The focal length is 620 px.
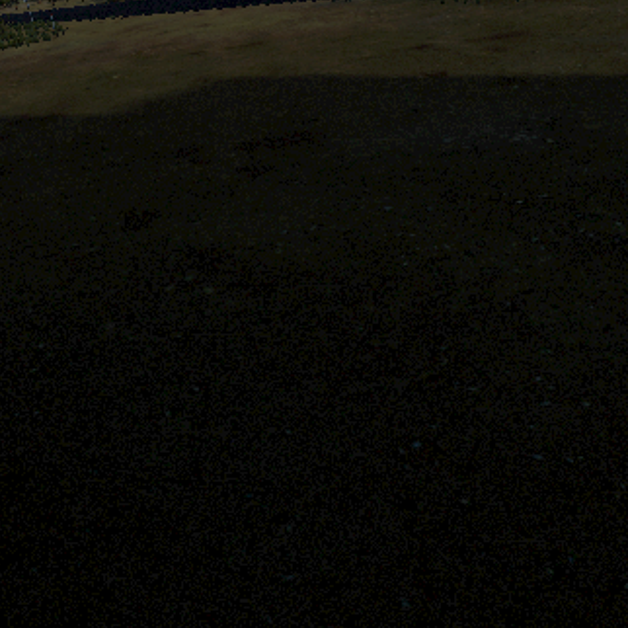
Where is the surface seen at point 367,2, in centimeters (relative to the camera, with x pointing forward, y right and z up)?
(2163, 157, 1015)

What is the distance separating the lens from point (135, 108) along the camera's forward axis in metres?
13.0

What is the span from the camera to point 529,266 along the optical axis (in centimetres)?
549

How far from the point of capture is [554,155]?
305 inches

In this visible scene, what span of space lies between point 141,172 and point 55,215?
170 centimetres

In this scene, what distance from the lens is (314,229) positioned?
6.57 m

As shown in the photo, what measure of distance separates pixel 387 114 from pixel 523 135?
2.44 meters

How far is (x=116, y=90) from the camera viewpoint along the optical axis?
15111 millimetres

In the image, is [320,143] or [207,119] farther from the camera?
[207,119]

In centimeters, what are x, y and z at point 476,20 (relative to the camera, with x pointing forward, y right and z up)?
(1637, 374, 704)

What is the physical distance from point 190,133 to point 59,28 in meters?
24.0

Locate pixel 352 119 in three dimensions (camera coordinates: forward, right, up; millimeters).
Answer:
(10143, 517, 3012)

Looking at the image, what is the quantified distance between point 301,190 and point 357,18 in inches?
541

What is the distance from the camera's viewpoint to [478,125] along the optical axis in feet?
29.7

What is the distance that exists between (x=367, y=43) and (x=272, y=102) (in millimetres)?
5108

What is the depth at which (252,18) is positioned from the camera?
22.9 metres

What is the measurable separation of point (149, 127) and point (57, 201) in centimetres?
360

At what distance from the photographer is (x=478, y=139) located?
27.9ft

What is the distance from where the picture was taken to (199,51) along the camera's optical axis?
1856cm
